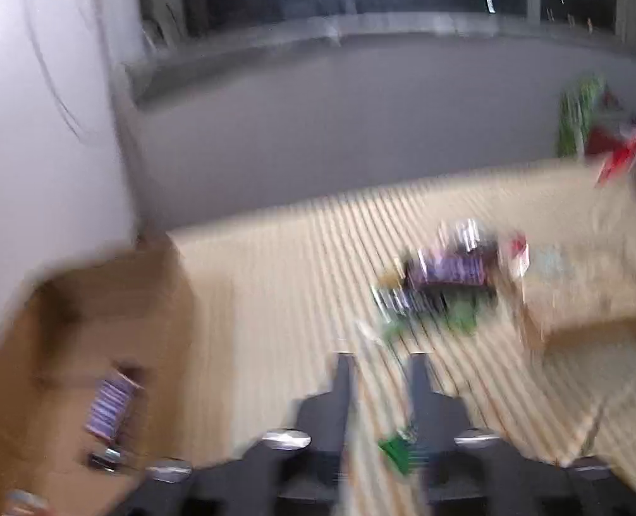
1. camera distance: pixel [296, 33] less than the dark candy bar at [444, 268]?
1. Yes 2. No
2.
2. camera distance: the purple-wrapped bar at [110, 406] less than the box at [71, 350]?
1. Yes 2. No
1.
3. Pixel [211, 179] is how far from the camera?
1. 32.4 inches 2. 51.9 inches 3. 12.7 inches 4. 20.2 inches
1.
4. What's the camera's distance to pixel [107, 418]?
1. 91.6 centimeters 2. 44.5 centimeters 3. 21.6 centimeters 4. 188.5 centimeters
3.
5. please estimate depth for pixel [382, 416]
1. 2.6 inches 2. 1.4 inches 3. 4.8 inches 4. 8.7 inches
4.
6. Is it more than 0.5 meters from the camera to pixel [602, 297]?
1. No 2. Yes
1.
